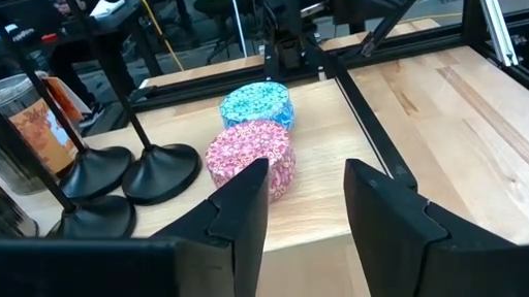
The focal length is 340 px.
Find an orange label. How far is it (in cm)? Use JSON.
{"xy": [36, 123], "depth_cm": 29.7}
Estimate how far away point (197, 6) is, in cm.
295.9
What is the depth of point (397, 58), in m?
0.700
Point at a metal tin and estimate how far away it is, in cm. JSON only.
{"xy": [1, 221], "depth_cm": 23.4}
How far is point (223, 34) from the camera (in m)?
3.329
